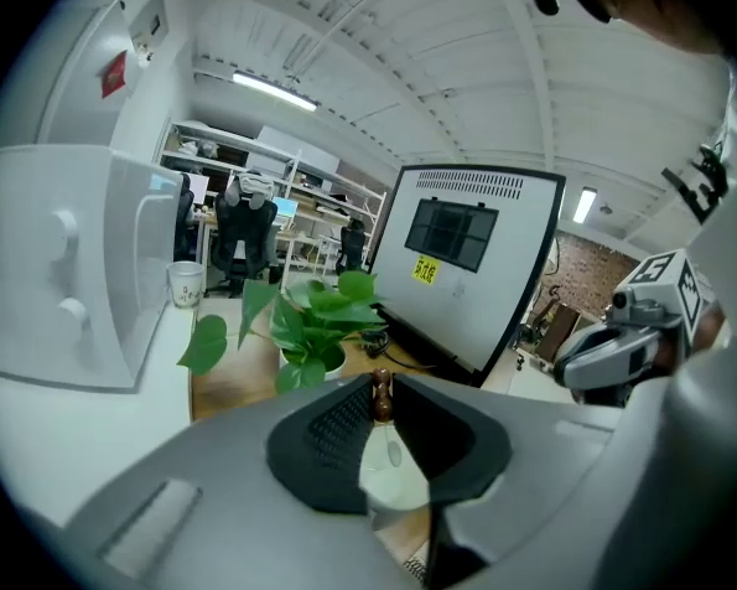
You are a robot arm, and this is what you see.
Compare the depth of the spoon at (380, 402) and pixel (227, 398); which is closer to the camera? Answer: The spoon at (380, 402) is the nearer one.
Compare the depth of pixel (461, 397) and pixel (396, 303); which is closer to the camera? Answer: Pixel (461, 397) is the nearer one.
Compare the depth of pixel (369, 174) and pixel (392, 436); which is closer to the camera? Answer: Pixel (392, 436) is the nearer one.
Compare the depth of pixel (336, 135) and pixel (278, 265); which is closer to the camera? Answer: Pixel (278, 265) is the nearer one.
